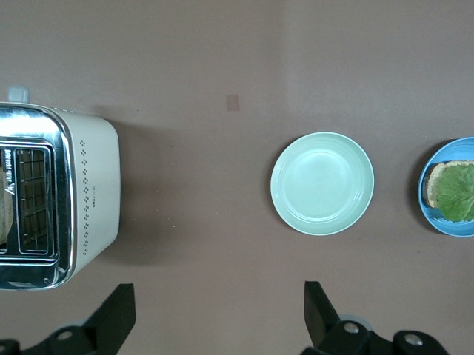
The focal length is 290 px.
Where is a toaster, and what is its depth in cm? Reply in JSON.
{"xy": [60, 166], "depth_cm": 36.3}
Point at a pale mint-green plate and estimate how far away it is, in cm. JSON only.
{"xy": [321, 184], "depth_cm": 55.7}
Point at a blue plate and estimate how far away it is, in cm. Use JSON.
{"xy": [460, 149], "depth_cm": 55.7}
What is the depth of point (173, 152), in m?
0.546
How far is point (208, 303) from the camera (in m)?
0.590
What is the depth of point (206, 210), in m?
0.563
